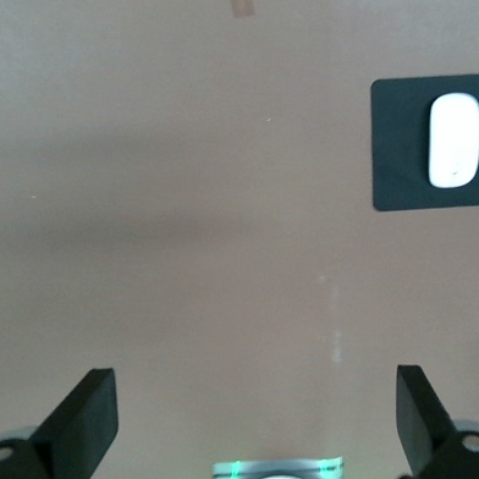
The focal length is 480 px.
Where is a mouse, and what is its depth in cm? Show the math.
Pixel: (455, 139)
Edge pixels: (454, 93), (454, 187)
Apparent size = 187 - 93 = 94 px
Physical size ≈ 11.4 cm
Distance from the camera = focal length * physical size / apparent size = 480 * 11.4 / 94 = 58.2 cm
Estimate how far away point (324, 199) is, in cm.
59.5
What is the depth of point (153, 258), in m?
0.61
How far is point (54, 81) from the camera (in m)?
0.55
